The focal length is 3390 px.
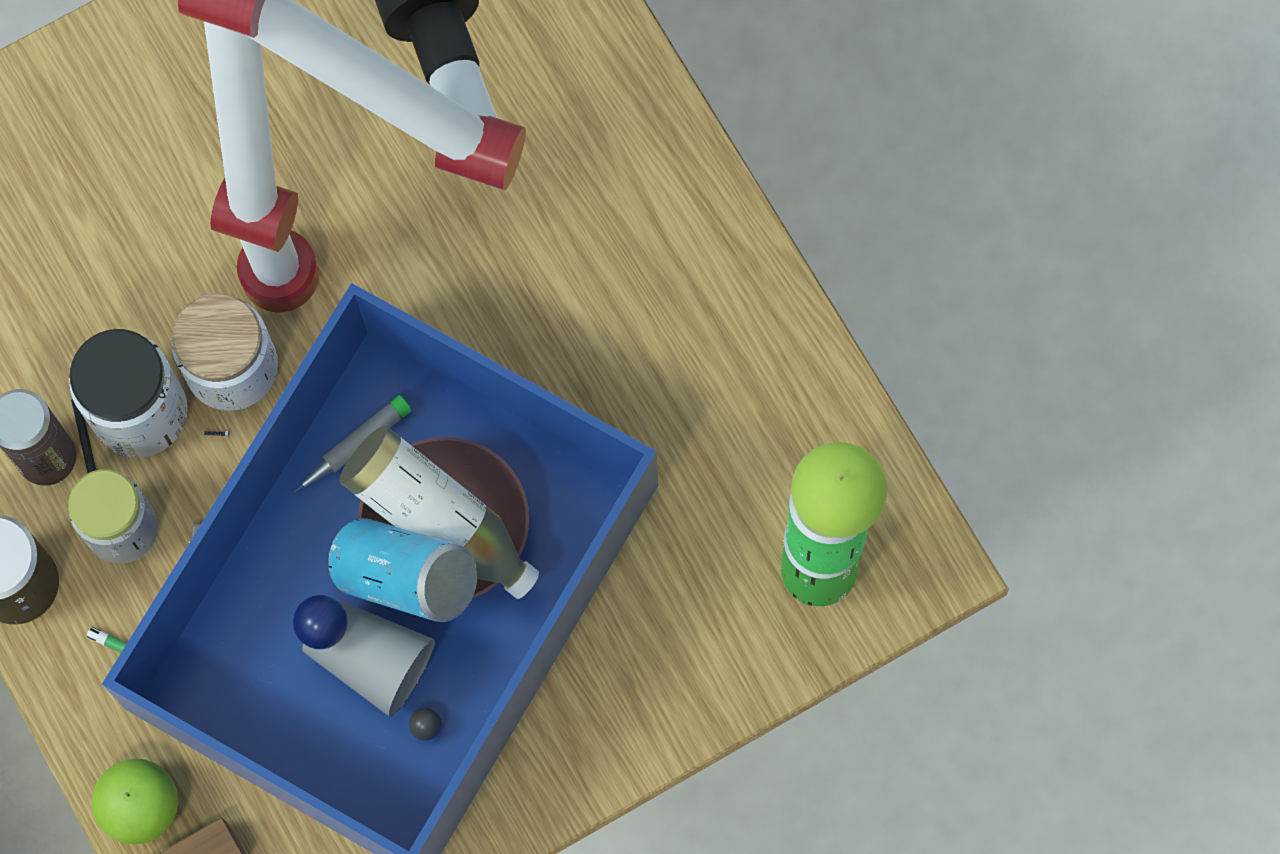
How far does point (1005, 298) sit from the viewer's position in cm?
368.3

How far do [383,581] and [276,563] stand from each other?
17.7 cm

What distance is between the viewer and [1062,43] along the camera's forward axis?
375.8 centimetres

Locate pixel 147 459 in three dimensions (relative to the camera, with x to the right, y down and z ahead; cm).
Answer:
(-43.3, 2.9, 298.3)

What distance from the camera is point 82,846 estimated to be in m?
3.548

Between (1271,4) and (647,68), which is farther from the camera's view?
(1271,4)

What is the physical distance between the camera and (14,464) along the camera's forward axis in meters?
2.926

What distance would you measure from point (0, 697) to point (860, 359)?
111.0 cm

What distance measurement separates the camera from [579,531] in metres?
2.955

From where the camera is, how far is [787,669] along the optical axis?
292.3cm

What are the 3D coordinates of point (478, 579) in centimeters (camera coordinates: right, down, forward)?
(-13.9, 13.2, 292.8)

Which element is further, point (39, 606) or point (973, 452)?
point (973, 452)

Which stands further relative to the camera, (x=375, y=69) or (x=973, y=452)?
(x=973, y=452)

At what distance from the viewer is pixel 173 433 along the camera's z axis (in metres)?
2.963

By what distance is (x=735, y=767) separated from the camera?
355.6cm

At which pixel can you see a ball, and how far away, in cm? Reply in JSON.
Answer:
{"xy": [425, 724], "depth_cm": 288.6}

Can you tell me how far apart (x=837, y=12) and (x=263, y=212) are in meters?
1.131

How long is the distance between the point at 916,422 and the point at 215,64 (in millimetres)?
1244
